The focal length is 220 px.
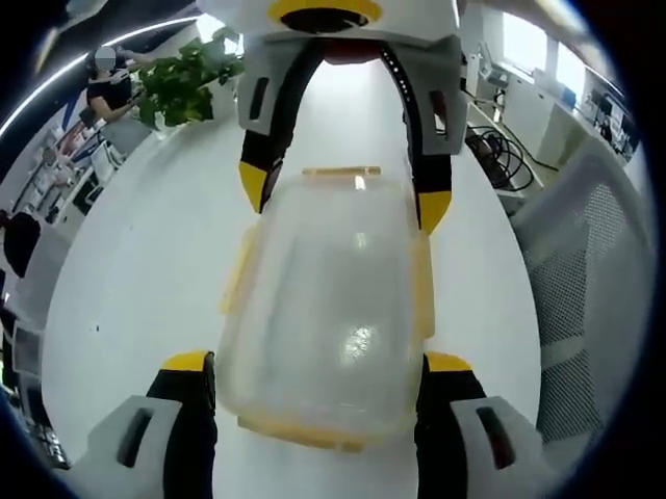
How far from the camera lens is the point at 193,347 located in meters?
0.174

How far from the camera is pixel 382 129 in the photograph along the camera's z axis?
318 mm

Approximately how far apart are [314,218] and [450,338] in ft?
0.505

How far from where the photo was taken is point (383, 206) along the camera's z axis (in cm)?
18.3

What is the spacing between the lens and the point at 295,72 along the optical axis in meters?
0.083

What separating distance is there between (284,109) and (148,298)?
0.902 feet

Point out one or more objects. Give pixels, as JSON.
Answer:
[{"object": "leafy green plant", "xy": [182, 83]}, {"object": "white table", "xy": [135, 260]}, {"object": "clear plastic food container", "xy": [333, 312]}, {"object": "grey mesh chair", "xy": [593, 260]}]

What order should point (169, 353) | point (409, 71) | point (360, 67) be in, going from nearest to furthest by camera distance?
1. point (409, 71)
2. point (169, 353)
3. point (360, 67)

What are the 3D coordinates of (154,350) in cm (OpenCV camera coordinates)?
(-19.8, 11.3, 17.4)

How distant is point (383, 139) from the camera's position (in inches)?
11.77

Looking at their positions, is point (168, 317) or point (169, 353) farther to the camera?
point (168, 317)

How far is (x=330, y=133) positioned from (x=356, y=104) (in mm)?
143

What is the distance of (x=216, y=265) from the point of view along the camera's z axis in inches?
8.68

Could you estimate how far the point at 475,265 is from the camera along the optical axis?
0.583 feet

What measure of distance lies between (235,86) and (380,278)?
59.0 centimetres

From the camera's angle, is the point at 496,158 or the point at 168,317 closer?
the point at 168,317

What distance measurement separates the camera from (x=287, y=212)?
0.643 ft

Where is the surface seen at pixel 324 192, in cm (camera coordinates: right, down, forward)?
(-0.3, -5.4, 19.9)
